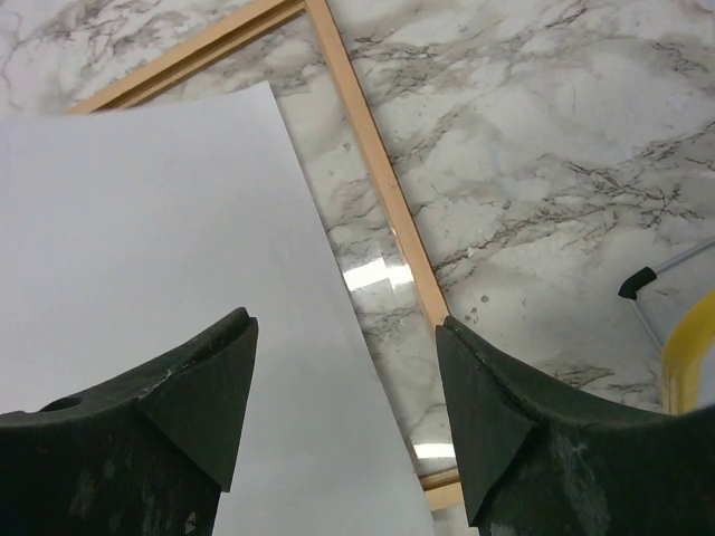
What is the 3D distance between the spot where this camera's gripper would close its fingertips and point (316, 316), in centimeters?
21.7

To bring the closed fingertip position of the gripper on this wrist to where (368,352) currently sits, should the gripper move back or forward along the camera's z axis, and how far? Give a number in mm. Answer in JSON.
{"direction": "forward", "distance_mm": 202}

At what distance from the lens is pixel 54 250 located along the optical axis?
43.4cm

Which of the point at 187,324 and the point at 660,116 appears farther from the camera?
the point at 187,324

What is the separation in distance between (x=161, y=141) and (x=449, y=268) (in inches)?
11.53

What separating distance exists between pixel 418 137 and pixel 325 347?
18.6 centimetres

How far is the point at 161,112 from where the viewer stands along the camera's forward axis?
413mm

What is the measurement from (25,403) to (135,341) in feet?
0.47

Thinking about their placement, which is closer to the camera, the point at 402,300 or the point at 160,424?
the point at 160,424

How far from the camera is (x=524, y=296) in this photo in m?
0.33

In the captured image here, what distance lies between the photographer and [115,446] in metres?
0.07

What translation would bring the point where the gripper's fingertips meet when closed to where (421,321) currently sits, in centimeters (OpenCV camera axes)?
(5.3, 1.9, 19.4)

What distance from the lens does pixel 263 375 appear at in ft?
1.22

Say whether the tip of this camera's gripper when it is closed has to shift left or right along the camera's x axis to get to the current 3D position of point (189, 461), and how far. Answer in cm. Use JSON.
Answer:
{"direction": "left", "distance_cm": 3.2}

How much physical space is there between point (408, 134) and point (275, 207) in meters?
0.13

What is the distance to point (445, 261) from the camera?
0.34 metres

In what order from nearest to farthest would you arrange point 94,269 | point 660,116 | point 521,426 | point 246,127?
point 521,426 < point 660,116 < point 246,127 < point 94,269

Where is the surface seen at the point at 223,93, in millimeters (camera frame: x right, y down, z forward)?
(-125, -163, 397)

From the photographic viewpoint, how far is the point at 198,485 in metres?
0.10

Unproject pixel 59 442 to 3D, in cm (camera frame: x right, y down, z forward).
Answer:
(-3.9, 2.2, 5.5)

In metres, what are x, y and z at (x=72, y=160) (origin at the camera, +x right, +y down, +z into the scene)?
(-0.291, -0.112, 0.436)

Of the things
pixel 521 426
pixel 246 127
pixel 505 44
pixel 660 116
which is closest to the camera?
pixel 521 426

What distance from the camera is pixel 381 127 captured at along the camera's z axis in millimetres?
360

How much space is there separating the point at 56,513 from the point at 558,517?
0.07 metres

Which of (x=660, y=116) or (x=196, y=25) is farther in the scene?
(x=196, y=25)

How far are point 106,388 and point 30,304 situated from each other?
449 millimetres

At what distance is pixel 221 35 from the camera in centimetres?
38.3
